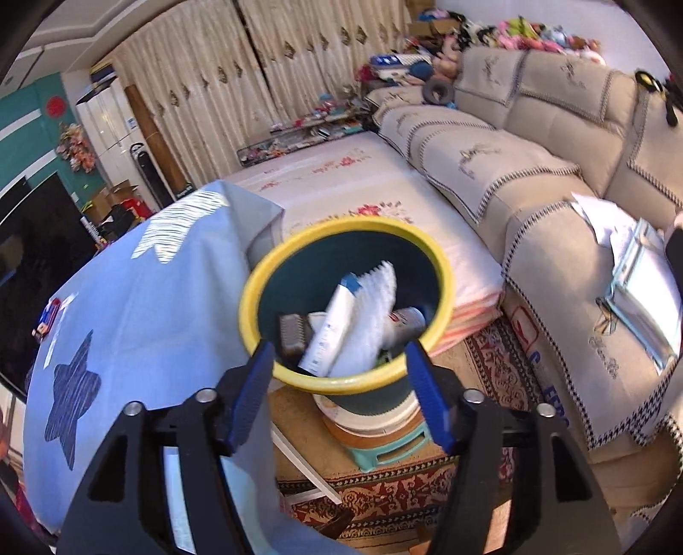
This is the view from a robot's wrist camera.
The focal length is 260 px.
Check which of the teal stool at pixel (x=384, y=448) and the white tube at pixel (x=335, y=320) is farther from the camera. the teal stool
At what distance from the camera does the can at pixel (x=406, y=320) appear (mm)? 326mm
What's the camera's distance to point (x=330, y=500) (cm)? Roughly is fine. 59cm
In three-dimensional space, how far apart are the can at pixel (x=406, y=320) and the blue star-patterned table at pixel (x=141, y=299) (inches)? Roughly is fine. 14in
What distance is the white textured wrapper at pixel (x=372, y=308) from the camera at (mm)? 282mm
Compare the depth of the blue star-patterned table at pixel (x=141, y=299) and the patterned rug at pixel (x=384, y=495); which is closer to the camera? the blue star-patterned table
